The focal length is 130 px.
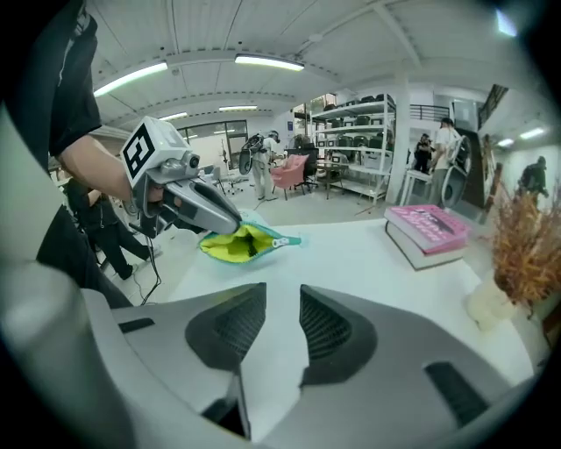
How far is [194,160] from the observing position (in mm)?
165

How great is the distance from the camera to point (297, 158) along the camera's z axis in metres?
2.735

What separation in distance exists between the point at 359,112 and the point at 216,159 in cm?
472.1

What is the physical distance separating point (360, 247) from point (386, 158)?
2661 mm

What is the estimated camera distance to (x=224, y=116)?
396.9cm

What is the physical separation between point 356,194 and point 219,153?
480.0 cm

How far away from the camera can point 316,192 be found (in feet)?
9.796

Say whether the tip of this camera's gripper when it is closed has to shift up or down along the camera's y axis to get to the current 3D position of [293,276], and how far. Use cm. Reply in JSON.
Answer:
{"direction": "down", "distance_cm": 5.1}

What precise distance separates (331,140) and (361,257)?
3.426 meters

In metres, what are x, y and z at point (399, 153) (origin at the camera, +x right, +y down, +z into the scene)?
(2.180, -1.277, 1.837)

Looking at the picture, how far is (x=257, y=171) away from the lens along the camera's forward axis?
7.964 ft

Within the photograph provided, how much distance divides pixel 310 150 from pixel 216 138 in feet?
11.970

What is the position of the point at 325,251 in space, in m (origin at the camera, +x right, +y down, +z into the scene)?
(0.100, 0.067, 0.295)

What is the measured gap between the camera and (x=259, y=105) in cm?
377.8

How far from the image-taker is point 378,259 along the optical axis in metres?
0.253

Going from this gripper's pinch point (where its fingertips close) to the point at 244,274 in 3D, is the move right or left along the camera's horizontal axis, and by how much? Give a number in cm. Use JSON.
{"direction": "left", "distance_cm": 6.8}

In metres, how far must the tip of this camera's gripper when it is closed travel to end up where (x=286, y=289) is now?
0.129

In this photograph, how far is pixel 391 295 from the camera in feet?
0.580

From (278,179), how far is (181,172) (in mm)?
2490

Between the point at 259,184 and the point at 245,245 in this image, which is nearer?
the point at 245,245

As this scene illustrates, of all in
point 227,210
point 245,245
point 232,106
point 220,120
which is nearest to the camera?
point 227,210

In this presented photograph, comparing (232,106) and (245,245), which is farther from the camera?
(232,106)

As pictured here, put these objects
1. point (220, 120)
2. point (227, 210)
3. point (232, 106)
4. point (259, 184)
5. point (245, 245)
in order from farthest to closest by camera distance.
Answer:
point (220, 120) > point (232, 106) > point (259, 184) > point (245, 245) > point (227, 210)

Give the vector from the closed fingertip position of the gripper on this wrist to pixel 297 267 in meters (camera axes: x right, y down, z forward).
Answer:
(0.038, 0.038, 0.154)

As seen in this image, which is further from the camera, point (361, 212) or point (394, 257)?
point (361, 212)

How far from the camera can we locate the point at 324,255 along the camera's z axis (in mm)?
284

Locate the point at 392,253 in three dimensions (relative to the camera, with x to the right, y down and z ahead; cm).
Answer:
(26.2, 7.4, 26.0)
